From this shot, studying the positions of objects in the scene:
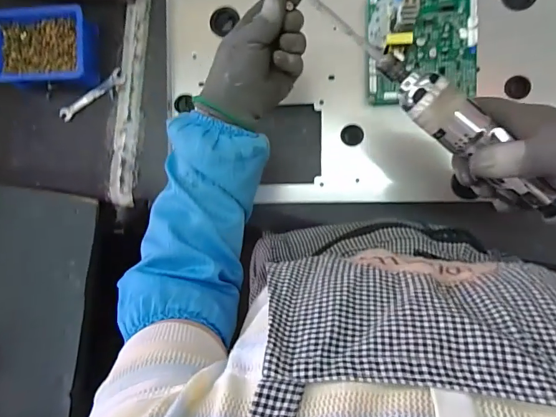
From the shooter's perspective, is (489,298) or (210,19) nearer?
(489,298)

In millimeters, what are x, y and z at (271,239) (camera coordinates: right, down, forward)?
(-10, 41, 526)

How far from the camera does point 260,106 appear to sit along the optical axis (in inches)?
15.93

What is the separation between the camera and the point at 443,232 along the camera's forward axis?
45.2 cm

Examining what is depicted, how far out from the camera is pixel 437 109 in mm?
332

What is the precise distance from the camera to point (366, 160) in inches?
20.98

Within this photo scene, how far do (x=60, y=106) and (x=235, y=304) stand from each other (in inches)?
17.18

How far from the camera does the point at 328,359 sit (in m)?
0.229

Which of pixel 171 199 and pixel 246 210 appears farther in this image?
pixel 246 210

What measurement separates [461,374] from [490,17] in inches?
18.92

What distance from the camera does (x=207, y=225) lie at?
0.381 m

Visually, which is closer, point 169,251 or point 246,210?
point 169,251

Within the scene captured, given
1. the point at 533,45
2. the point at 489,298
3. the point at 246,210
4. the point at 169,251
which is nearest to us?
the point at 489,298

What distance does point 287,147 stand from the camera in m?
0.562

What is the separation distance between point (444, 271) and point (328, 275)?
97mm

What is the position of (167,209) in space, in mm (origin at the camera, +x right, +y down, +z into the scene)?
(-108, 1, 378)

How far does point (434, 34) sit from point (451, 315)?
38.9cm

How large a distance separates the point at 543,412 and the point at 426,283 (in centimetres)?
9.5

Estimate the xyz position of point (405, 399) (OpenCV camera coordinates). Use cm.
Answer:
(6.6, 10.0, 20.9)

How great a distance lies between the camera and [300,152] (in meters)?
0.552

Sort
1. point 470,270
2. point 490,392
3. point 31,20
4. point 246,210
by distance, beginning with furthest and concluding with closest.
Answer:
point 31,20 → point 246,210 → point 470,270 → point 490,392

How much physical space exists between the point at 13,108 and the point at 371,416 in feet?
2.185

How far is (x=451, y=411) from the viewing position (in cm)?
20.3
